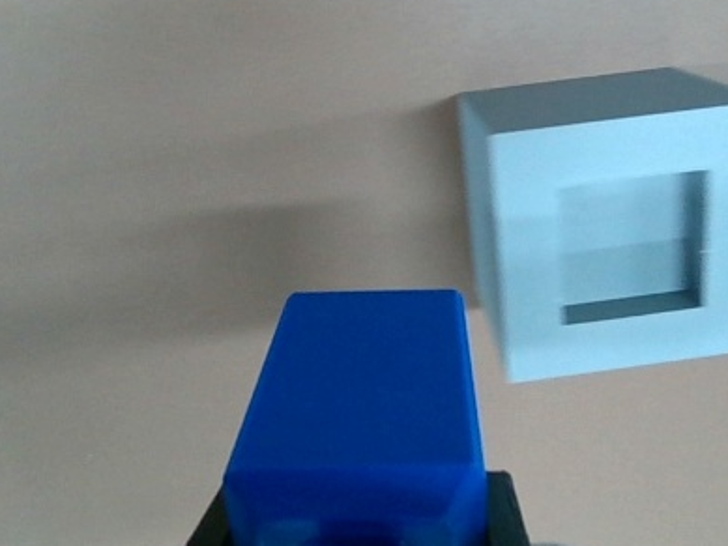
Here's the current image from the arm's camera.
Please report the distance between the lens and the spot at pixel x=450, y=273. [m] Leave out the unit.
0.324
Which is farther from the spot the photo was taken from, the spot at pixel x=128, y=148 or the spot at pixel x=103, y=470?
spot at pixel x=103, y=470
For this image, determine the depth of the spot at pixel x=474, y=318. [m] Leave out the unit.
0.334
distance from camera to the spot at pixel x=425, y=487 (m)? Leave out the unit.
0.125
Give the depth of the spot at pixel x=375, y=257 relative to the camera. [m] Leave out the unit.
0.321
